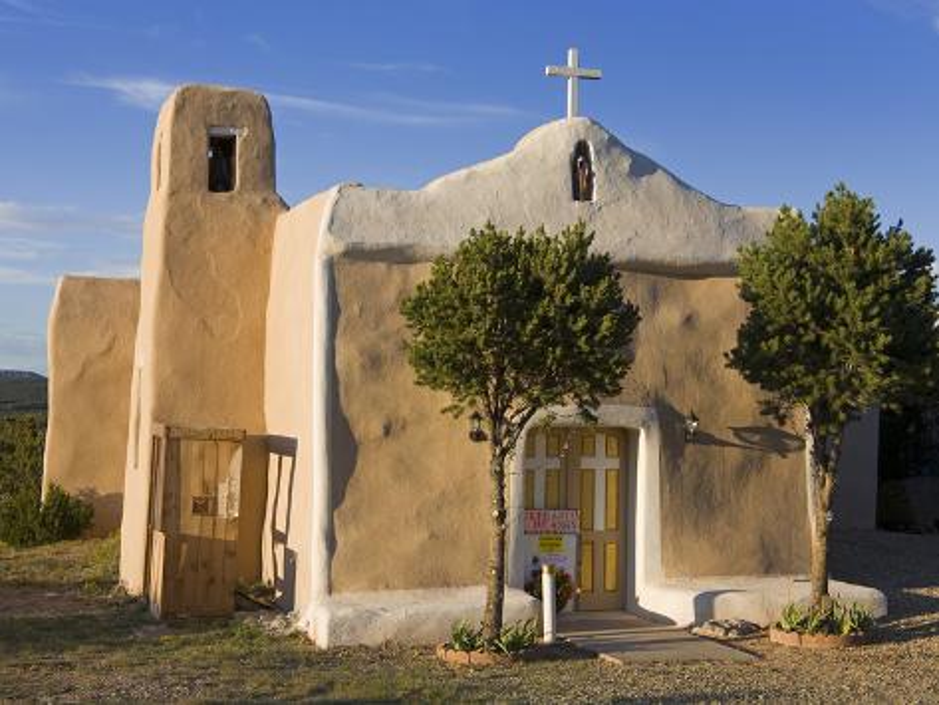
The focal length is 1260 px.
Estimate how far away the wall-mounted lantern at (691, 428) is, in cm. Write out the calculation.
Edge pixels: (691, 409), (689, 442)
Actual size ≈ 33.8 cm
Size in pixels = √((691 - 689)² + (442 - 409)²) = 33 px
Depth = focal length · actual size / size in pixels = 1260 · 33.8 / 33 = 1290.5 cm
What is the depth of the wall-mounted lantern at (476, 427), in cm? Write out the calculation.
Edge pixels: (474, 411), (481, 442)
Actual size ≈ 29.0 cm
Size in pixels = √((481 - 474)² + (442 - 411)²) = 32 px
Depth = focal length · actual size / size in pixels = 1260 · 29.0 / 32 = 1141.9 cm
